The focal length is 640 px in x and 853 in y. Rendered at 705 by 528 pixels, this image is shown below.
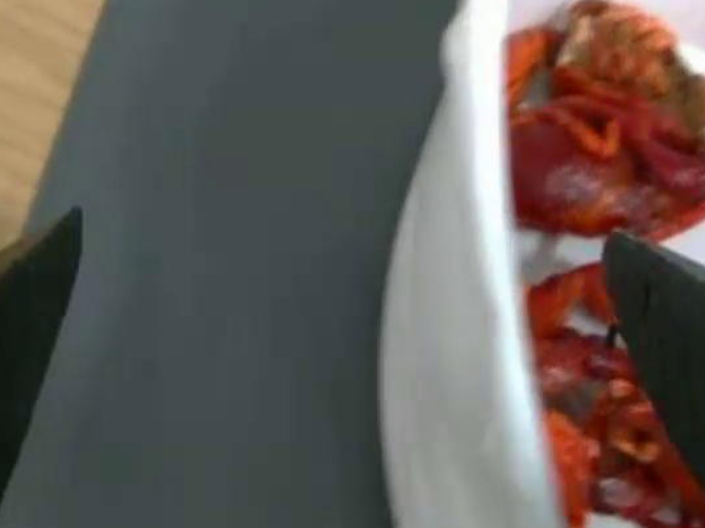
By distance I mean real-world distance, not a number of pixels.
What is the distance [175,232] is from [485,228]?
0.349 feet

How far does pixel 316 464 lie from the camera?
161 millimetres

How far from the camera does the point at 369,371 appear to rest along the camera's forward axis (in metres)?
0.170

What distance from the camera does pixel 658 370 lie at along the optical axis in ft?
0.359

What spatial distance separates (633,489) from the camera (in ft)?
0.505

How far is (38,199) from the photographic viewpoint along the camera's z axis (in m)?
0.158

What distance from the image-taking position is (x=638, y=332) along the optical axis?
0.114 m

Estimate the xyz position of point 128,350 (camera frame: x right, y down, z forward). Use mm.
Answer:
(-56, 16, 154)

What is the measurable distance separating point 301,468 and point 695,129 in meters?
0.121

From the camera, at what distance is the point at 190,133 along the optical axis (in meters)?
0.173

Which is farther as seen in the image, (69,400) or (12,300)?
(69,400)

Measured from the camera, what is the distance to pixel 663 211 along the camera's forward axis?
0.171 metres

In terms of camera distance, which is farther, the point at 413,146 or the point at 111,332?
the point at 413,146

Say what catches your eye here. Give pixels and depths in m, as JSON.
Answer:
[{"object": "shells", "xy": [621, 149], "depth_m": 0.166}]

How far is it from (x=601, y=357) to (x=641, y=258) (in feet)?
0.171

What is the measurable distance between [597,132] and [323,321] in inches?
3.09

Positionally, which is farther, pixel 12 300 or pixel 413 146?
pixel 413 146

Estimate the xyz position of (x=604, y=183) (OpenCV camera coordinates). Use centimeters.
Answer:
(6.2, -1.5, 16.6)
